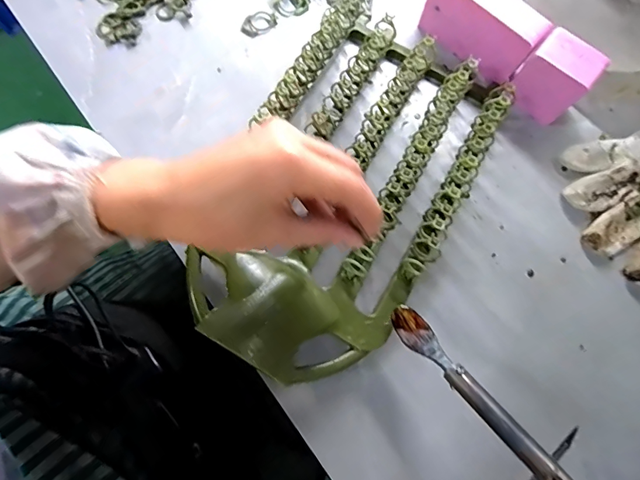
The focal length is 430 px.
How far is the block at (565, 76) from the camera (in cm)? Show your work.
Opposite edges: (586, 42), (526, 113)
True span ≈ 8.5 cm
Span in the image = √((586 - 526)² + (113 - 42)²) = 93 px
Depth = focal length × true span / span in the image = 430 × 8.5 / 93 = 39.3 cm
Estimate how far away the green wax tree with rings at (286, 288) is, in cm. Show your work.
Opposite edges: (472, 58), (249, 364)
True span ≈ 32.3 cm
Span in the image = √((472 - 249)² + (364 - 58)²) = 379 px
Depth = focal length × true span / span in the image = 430 × 32.3 / 379 = 36.6 cm
